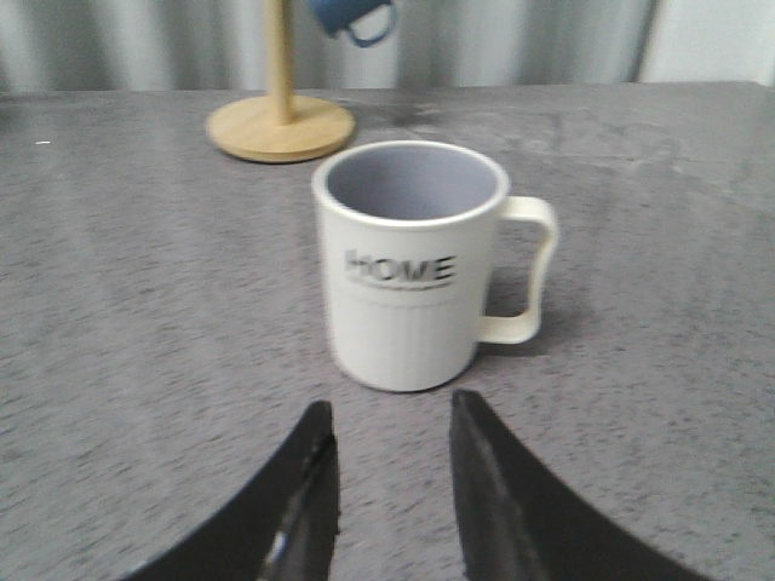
Q1. How much jaw opening does the cup located at (409, 211) require, in cm? A rough figure will do. Leave out the unit.
A1. 10

